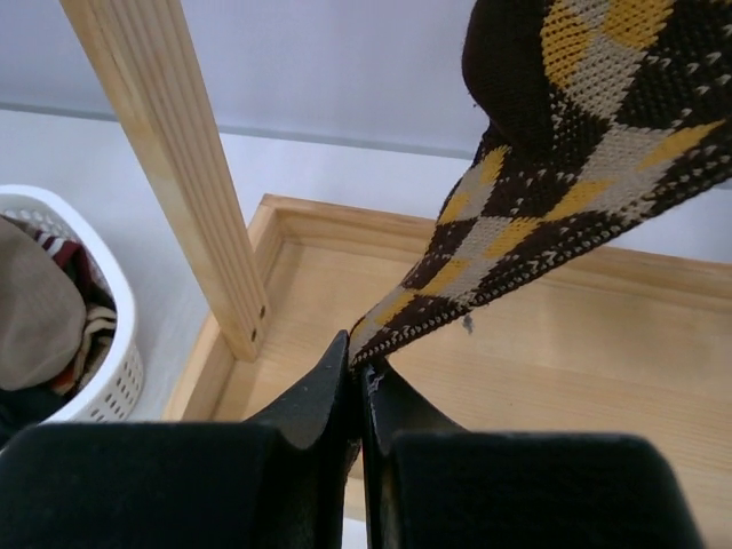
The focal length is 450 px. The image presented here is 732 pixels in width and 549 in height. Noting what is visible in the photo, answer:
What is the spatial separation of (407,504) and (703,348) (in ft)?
1.458

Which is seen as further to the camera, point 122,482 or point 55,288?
point 55,288

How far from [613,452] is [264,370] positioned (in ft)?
1.132

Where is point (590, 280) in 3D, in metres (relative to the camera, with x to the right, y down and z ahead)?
(0.198, 0.002, 0.393)

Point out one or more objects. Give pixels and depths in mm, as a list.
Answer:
- cloth (572, 195): 94 mm

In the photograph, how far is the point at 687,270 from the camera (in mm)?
363

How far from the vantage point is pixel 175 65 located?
7.31 inches

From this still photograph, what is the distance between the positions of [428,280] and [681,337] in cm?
36.3

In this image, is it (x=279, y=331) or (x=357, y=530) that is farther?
(x=279, y=331)

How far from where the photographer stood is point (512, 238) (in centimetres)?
10.3

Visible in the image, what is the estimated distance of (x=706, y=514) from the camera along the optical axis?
30.0cm

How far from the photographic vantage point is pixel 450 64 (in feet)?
1.524

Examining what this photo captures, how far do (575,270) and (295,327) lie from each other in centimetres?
24.7

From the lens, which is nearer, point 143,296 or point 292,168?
point 143,296

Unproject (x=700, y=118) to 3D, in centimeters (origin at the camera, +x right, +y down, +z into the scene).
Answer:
(5.6, -2.7, 7.5)

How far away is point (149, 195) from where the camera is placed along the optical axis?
47.8cm

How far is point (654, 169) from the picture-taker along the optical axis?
0.077m

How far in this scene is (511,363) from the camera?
0.363m
